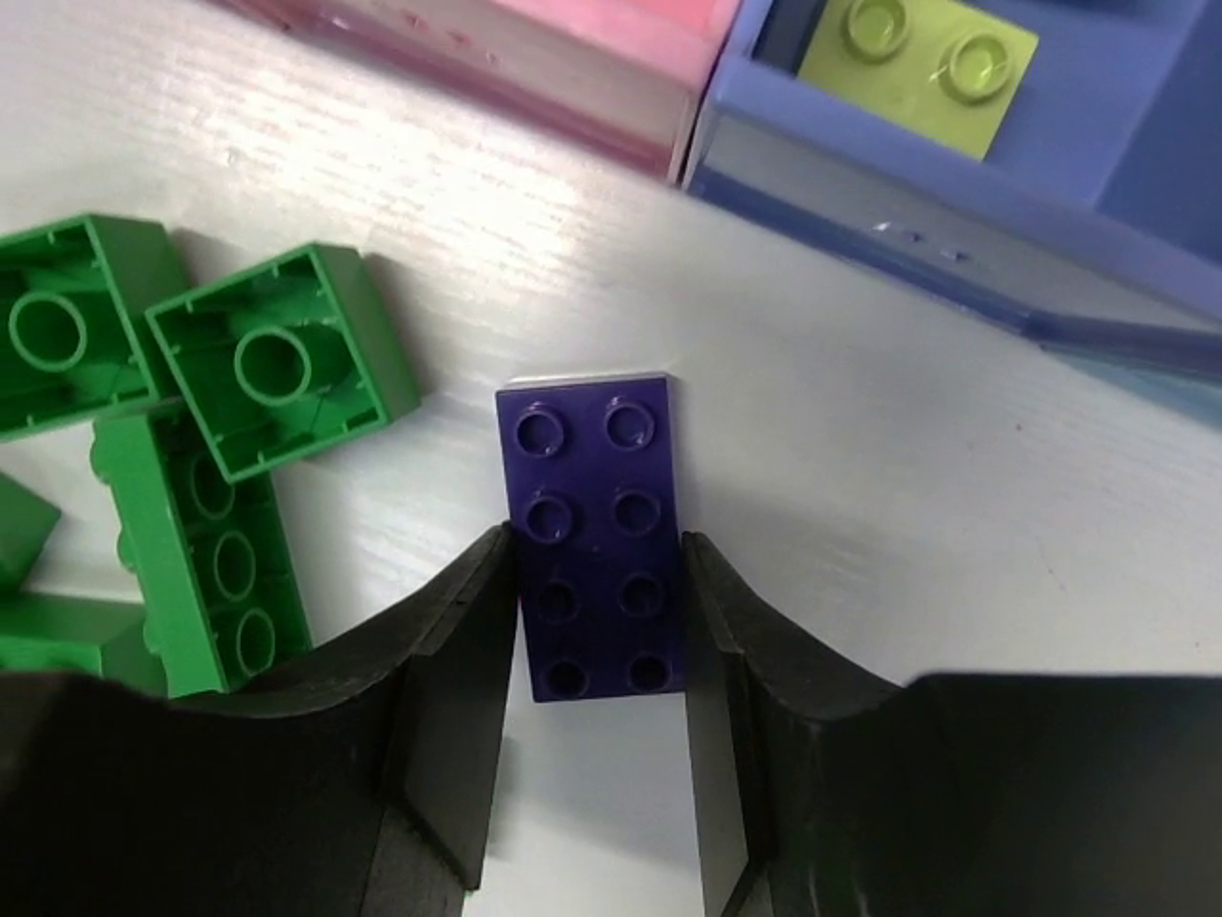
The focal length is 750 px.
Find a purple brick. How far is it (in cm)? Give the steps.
Pixel: (583, 444)
Endpoints: (581, 381), (605, 695)
Span in the image = √((605 - 581)² + (695 - 381)²) = 315 px
True span ≈ 6.3 cm
Depth = focal length × true span / span in the image = 750 × 6.3 / 315 = 15.0 cm
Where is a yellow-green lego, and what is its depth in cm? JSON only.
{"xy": [936, 67], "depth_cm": 11.0}
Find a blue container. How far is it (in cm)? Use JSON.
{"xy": [1079, 237], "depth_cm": 6.5}
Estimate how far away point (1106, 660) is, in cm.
15.4
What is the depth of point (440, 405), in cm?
14.6
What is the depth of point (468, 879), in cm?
10.2
